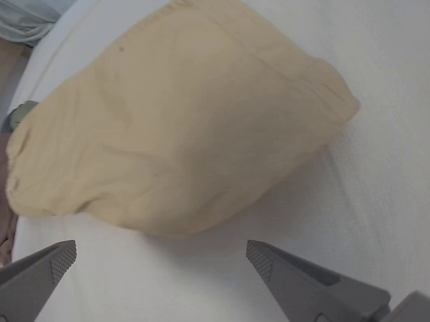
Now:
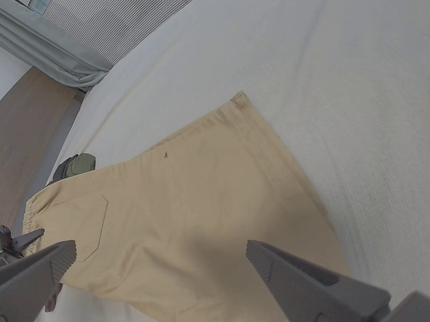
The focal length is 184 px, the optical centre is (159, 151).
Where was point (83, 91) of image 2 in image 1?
[30, 46]
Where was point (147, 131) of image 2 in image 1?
[85, 61]
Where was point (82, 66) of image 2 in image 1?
[27, 19]
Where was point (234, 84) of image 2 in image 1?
[170, 0]
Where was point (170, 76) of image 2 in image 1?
[112, 9]
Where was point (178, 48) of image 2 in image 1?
out of view
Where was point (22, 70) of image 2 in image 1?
out of view
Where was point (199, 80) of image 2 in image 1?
[138, 5]
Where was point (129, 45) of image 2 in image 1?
out of view
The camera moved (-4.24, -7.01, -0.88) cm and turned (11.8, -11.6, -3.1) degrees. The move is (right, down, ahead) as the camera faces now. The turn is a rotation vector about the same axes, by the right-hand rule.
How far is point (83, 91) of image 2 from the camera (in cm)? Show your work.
Same point in image 1: (30, 46)
Lens distortion: too large to triangulate
Estimated depth ≈ 135.8 cm
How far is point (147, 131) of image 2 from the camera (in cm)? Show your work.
Same point in image 1: (85, 61)
Lens distortion: too large to triangulate
Estimated depth ≈ 40.0 cm
